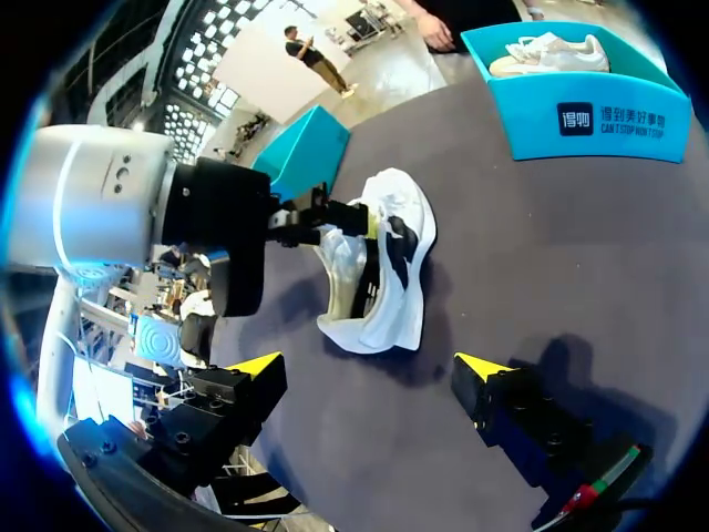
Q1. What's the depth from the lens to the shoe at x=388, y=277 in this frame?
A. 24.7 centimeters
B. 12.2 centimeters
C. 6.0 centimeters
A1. A. 24.7 centimeters

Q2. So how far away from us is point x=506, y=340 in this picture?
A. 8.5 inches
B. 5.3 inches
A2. A. 8.5 inches

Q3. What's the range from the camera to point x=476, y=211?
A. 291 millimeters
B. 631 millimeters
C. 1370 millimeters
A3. A. 291 millimeters

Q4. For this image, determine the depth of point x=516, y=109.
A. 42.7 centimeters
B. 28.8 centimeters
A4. B. 28.8 centimeters

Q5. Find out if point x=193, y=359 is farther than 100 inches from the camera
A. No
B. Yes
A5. A. No

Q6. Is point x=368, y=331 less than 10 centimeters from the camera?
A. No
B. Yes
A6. A. No

